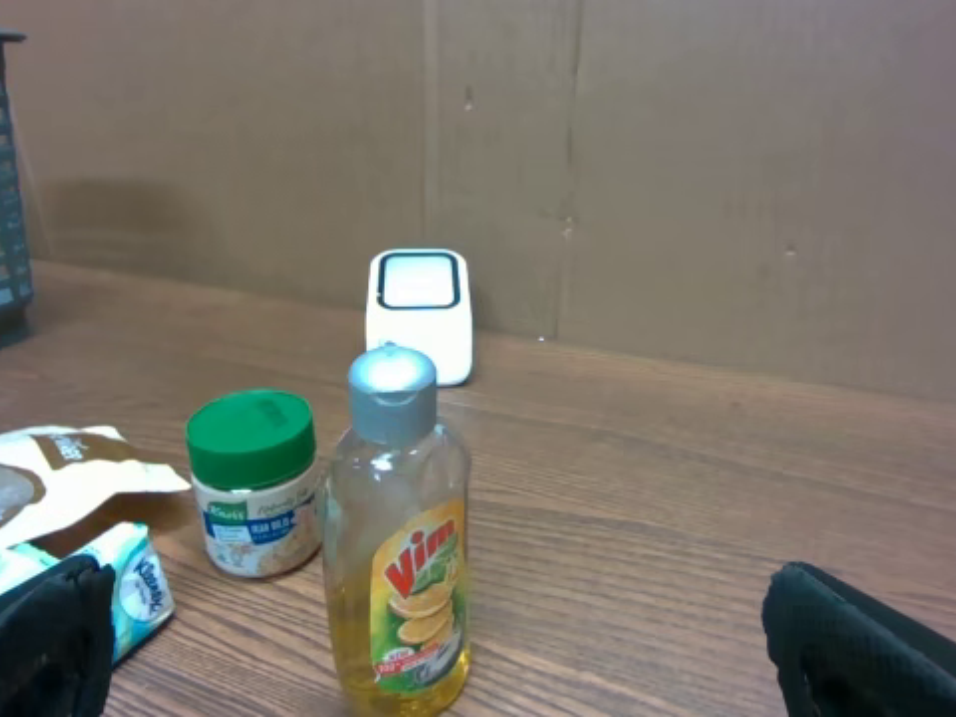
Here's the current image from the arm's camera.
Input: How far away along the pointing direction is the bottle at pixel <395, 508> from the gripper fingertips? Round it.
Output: Approx. 4 in
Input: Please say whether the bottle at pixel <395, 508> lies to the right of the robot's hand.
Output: No
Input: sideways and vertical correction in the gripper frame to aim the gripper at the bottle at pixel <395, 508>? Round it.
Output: 1 in to the left; 3 in down
